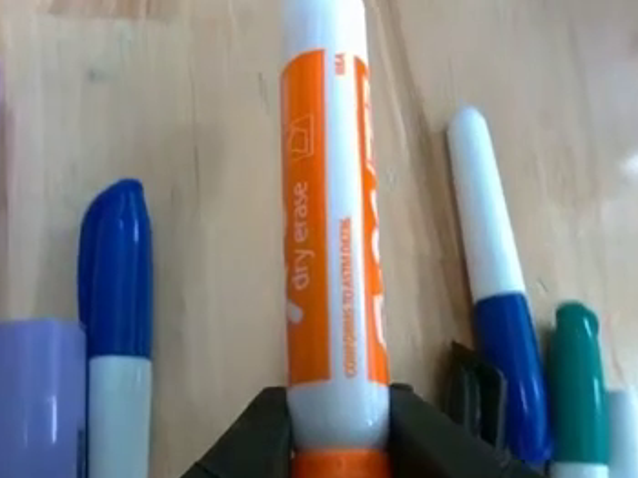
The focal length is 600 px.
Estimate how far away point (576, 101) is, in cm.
17.2
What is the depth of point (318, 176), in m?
0.102
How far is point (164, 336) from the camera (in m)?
0.126
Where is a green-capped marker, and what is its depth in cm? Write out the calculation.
Location: (576, 360)
Opposite edges: (551, 406), (606, 405)
Size in pixels = √((606 − 551)² + (406 − 405)²) = 55 px
Actual size ≈ 1.3 cm
Depth = focal length × actual size ÷ size in pixels = 600 × 1.3 ÷ 55 = 14.2 cm
